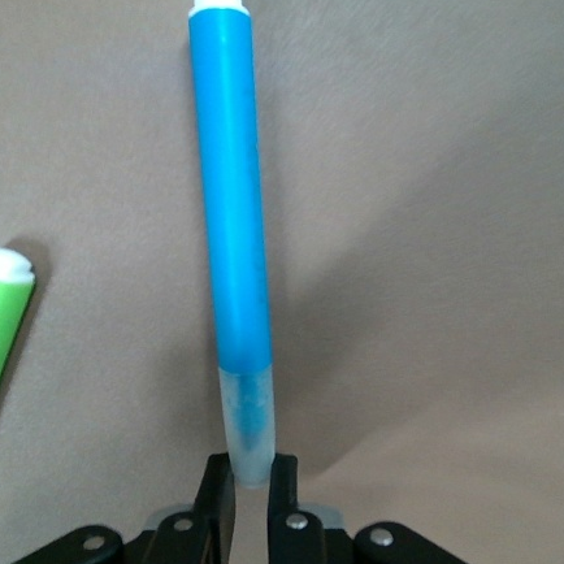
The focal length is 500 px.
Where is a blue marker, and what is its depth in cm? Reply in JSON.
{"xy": [220, 18], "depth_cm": 11.4}
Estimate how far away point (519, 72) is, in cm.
14.5
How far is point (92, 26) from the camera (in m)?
0.13
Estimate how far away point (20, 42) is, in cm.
13.0
